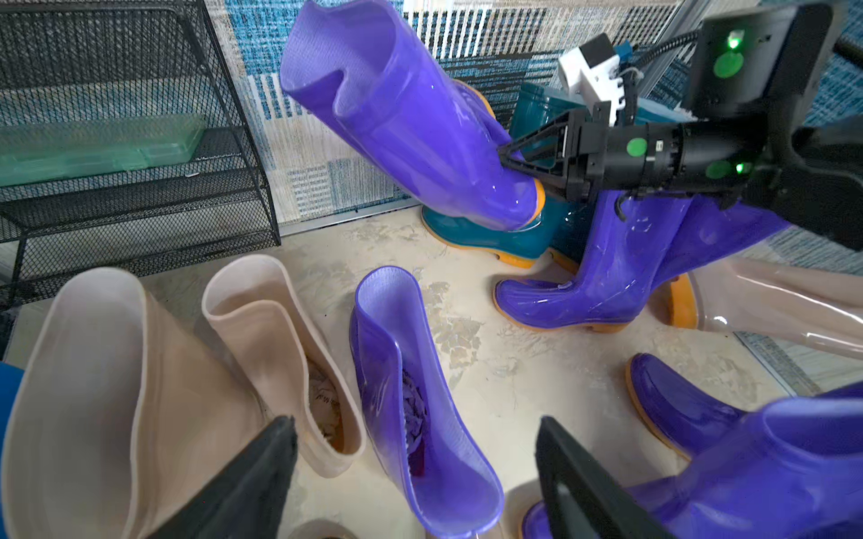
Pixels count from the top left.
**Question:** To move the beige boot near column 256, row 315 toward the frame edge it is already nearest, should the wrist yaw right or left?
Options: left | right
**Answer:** right

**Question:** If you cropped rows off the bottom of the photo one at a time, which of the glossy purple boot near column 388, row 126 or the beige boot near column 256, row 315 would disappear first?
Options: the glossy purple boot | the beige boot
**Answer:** the beige boot

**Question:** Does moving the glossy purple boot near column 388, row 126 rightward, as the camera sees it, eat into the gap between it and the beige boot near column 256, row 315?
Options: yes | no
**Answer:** no

